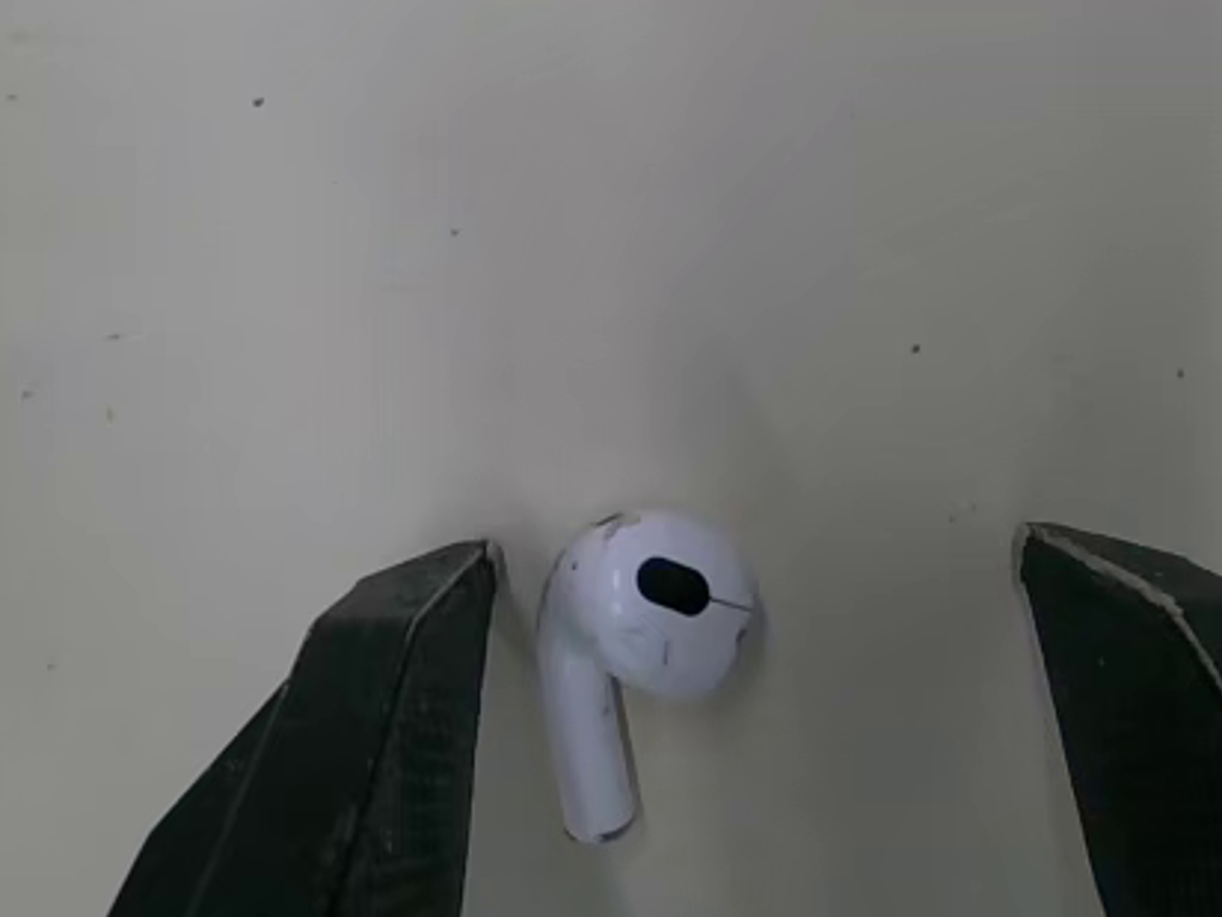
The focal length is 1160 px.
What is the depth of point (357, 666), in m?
0.074
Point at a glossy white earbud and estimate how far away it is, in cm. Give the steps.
Pixel: (648, 606)
Edges: (558, 786), (691, 520)
Span in pixels = √((691 - 558)² + (786 - 520)²) = 297 px
Physical span ≈ 2.6 cm
Distance from the camera = focal length × physical span / span in pixels = 1160 × 2.6 / 297 = 10.2 cm
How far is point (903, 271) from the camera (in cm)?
9.9
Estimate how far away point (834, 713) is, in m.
0.103
